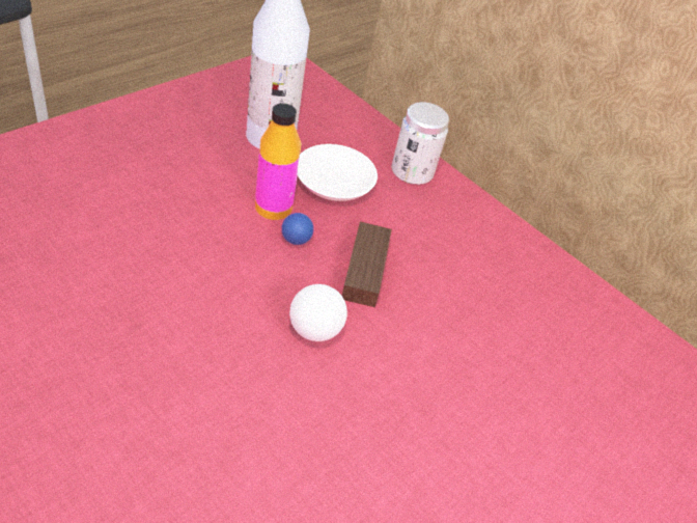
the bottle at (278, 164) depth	905 millimeters.
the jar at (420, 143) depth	1015 millimeters.
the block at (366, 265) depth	905 millimeters.
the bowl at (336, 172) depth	1060 millimeters.
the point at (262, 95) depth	1009 millimeters.
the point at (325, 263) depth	935 millimeters.
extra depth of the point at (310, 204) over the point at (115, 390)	248 millimeters.
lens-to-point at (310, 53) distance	2664 millimeters.
